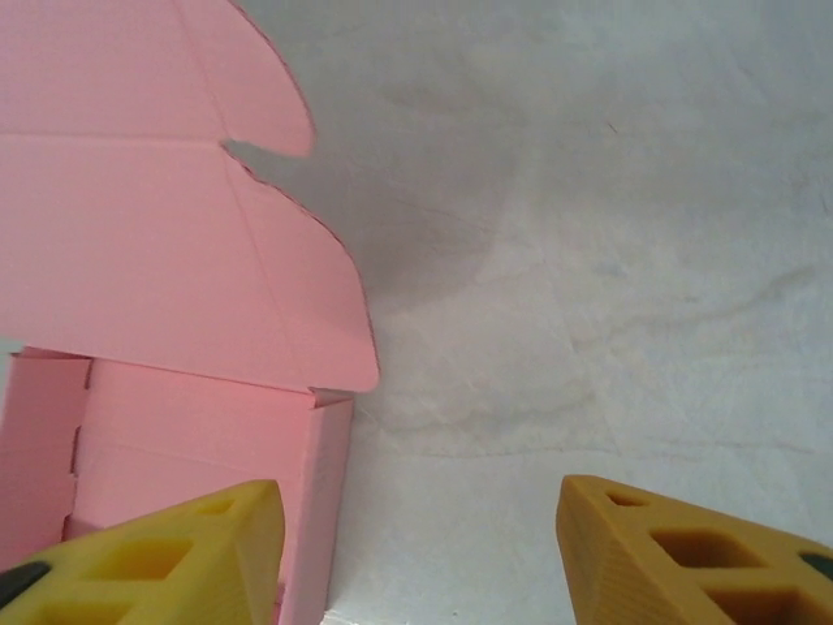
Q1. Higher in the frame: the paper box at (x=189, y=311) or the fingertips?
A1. the paper box at (x=189, y=311)

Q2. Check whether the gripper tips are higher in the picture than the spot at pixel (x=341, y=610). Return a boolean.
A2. true

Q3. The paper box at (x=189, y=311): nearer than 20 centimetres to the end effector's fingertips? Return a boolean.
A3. true

